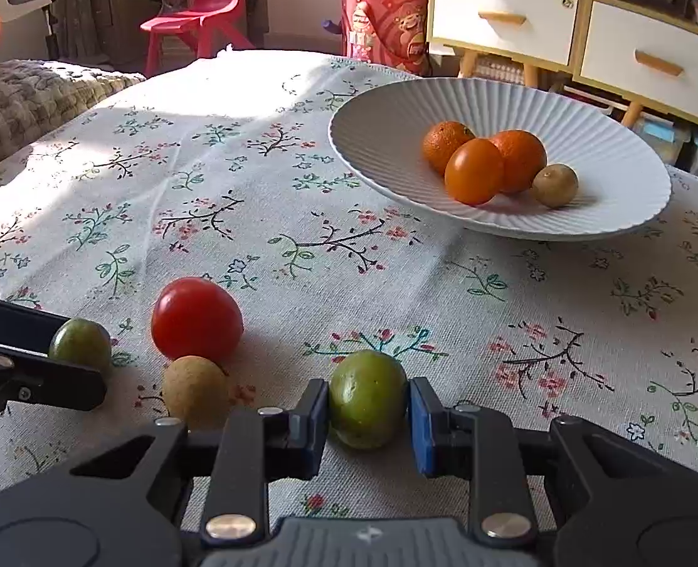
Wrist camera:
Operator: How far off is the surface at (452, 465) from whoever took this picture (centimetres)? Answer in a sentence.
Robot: The distance from the camera to the surface at (452, 465) is 9.6 cm.
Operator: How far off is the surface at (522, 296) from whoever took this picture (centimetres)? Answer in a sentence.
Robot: The distance from the camera to the surface at (522, 296) is 21.2 cm.
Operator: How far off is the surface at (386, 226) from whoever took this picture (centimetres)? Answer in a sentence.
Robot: The distance from the camera to the surface at (386, 226) is 24.8 cm.
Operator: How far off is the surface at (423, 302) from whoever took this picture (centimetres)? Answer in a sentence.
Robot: The distance from the camera to the surface at (423, 302) is 20.8 cm.
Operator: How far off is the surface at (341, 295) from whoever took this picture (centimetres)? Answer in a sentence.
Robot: The distance from the camera to the surface at (341, 295) is 21.3 cm.
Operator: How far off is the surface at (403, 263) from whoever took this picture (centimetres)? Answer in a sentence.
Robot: The distance from the camera to the surface at (403, 263) is 22.8 cm.
